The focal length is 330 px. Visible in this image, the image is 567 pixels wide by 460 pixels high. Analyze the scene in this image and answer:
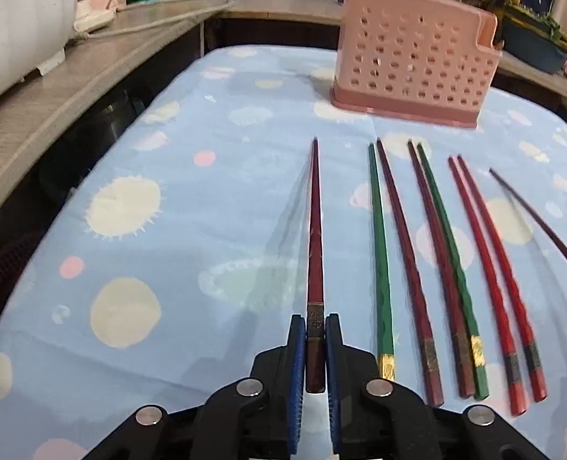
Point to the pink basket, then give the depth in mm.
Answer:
[413,52], 288 mm

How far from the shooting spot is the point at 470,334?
0.548 feet

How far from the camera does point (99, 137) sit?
1.575 ft

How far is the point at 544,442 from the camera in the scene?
117 millimetres

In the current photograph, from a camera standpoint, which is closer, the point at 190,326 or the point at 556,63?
the point at 190,326

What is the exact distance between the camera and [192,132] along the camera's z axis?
11.85 inches

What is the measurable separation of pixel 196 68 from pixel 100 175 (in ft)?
0.817

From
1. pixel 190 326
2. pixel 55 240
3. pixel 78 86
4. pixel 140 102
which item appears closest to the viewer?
pixel 190 326

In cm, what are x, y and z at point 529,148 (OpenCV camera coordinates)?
(32.0, -11.1, 33.4)

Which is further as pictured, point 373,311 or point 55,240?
point 55,240

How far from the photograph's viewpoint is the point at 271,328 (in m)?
0.176

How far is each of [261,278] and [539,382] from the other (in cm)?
19.0

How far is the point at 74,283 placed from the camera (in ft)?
0.610

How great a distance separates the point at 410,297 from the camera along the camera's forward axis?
19.0cm

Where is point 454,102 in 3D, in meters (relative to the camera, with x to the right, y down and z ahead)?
(0.196, -0.151, 0.326)

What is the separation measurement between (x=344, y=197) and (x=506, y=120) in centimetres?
33.9

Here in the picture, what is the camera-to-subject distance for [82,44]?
0.356 metres

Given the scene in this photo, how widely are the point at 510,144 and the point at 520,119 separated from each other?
124 mm
